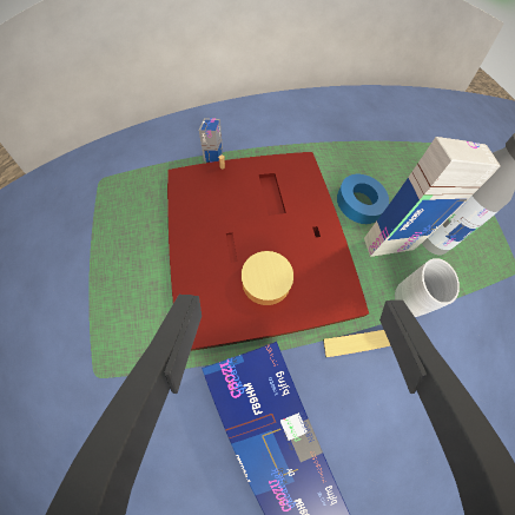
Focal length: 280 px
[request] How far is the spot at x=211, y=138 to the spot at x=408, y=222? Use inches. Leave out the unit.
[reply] 9.0
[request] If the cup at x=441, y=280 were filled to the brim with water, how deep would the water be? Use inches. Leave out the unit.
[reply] 2.1
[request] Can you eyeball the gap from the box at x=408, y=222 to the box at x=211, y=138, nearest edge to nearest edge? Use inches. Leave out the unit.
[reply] 7.8
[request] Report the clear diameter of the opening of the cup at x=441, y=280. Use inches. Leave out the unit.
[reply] 1.6
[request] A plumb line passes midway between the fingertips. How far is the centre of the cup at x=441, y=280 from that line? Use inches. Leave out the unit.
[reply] 6.4
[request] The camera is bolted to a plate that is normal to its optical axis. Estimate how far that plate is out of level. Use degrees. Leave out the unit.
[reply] 24
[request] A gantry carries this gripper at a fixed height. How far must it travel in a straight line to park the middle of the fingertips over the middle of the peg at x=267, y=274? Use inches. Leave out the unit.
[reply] 2.4
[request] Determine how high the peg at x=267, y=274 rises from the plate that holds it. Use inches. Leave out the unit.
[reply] 0.7
